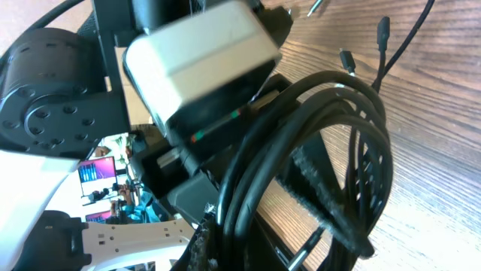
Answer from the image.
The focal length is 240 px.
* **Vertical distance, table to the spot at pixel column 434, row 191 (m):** 0.00
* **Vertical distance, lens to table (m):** 0.29
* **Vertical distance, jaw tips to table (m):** 0.25
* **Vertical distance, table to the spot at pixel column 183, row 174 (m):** 0.25
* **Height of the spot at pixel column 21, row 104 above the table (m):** 0.33
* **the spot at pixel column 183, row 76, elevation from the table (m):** 0.27
